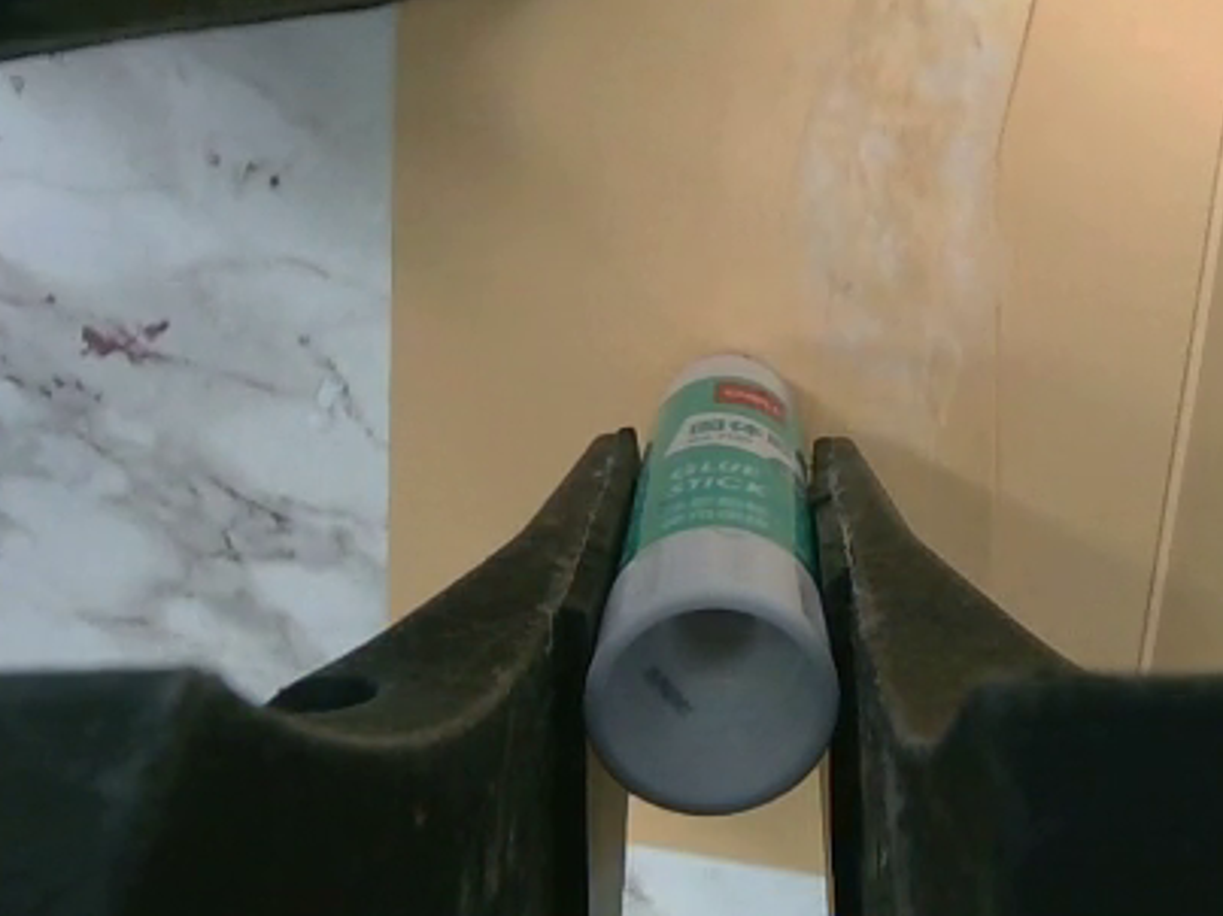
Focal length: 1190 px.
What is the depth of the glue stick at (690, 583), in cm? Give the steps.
Actual span ≈ 1.7 cm
Opposite edges: (614, 583), (814, 583)
Span in the image = 814 − 614 = 200 px
Distance from the camera = focal length × actual span / span in the image = 1190 × 1.7 / 200 = 10.1 cm
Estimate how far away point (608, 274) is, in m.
0.164
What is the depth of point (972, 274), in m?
0.157
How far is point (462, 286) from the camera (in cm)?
16.7
